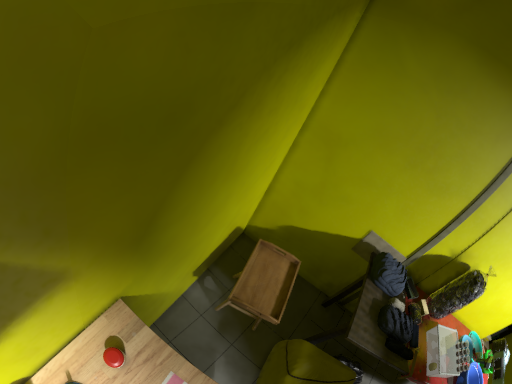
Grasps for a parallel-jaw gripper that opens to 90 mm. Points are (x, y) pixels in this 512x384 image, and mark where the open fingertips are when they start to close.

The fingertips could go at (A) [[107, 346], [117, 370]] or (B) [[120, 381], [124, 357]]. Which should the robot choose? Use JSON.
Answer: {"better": "A", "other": "finger_hits_object"}

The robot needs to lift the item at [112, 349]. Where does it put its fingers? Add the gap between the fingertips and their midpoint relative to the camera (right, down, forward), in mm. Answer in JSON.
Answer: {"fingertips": [[112, 370], [118, 345]], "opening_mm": 80, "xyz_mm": [-393, 463, 482]}

